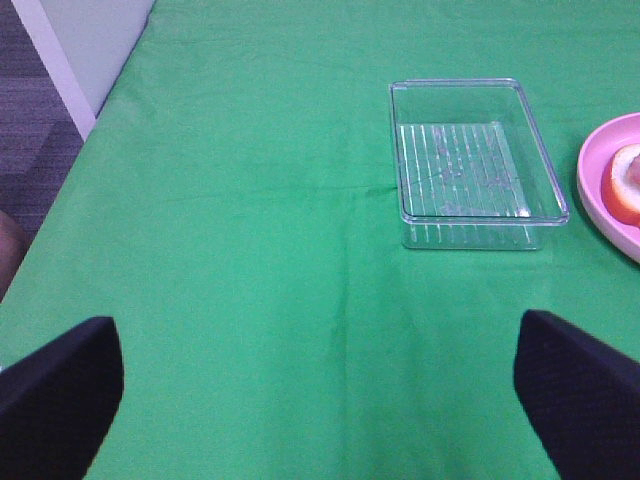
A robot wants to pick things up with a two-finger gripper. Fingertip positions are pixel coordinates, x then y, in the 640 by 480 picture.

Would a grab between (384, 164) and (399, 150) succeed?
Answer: No

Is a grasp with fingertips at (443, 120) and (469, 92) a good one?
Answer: No

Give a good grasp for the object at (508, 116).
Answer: [[505, 166], [558, 173]]

